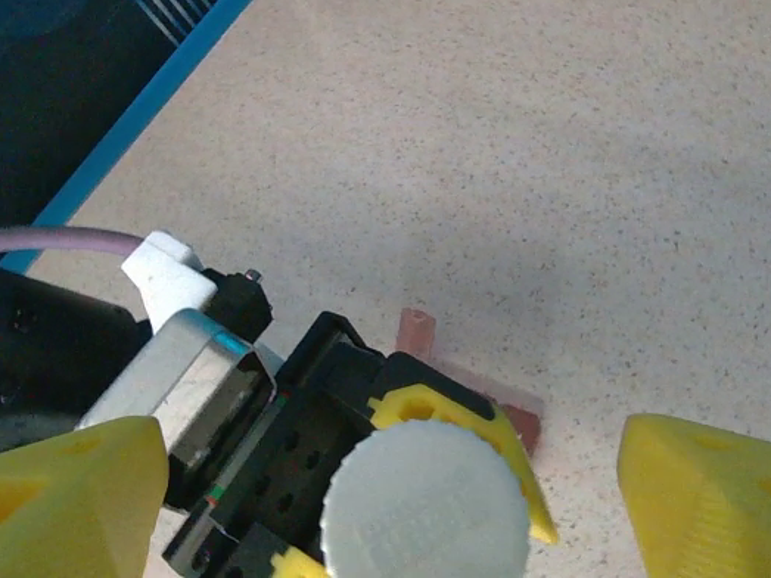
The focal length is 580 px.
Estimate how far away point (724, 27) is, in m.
0.488
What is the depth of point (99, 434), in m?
0.082
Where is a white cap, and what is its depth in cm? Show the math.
Pixel: (425, 503)
Edges: (325, 499), (524, 499)
Span in pixels = 524 - 325 = 199 px
Actual span ≈ 3.8 cm
Depth = focal length × actual span / span in pixels = 580 × 3.8 / 199 = 11.1 cm
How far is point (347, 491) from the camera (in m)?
0.111
